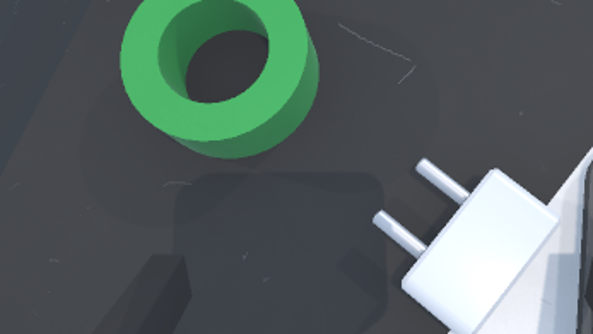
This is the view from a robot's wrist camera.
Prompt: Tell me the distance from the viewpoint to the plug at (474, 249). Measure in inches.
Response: Roughly 5.1 in from the viewpoint.

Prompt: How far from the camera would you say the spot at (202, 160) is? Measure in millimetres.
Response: Estimated at 172 mm.

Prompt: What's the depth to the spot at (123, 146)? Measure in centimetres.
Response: Approximately 17.8 cm.

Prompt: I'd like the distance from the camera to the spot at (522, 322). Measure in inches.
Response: Approximately 5.5 in.

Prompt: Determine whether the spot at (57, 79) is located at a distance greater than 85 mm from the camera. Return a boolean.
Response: True

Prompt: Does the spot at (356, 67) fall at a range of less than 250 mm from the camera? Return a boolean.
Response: True

